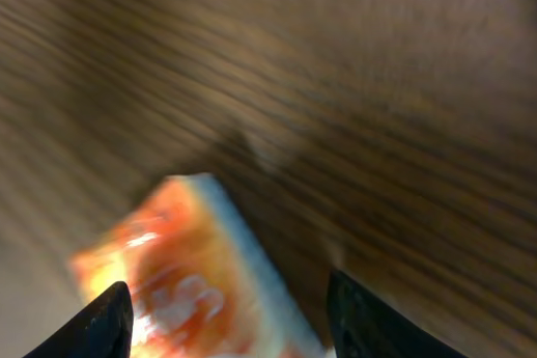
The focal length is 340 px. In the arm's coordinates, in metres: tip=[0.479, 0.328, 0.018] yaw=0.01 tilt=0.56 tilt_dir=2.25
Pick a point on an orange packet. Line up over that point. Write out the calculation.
Orange packet: pixel (182, 257)
Spot straight below the gripper: (219, 305)
Offset right in the image: about -0.010 m
Offset up in the image: about 0.014 m
Image right, in the arm's axes = (cos(yaw), sin(yaw)) = (cos(0.01), sin(0.01)) = (1.000, 0.010)
Image up, in the arm's axes = (-sin(yaw), cos(yaw)) = (-0.010, 1.000)
Move = offset right * image right + offset up * image up = -0.010 * (1.000, 0.010) + 0.014 * (-0.010, 1.000) = (-0.010, 0.014) m
New position = tip + move = (0.479, 0.328) + (-0.010, 0.014) = (0.469, 0.342) m
Distance to move = sqrt((-0.010)^2 + 0.014^2) = 0.017 m
Already lined up (within 0.02 m)? 0.017 < 0.02, so yes
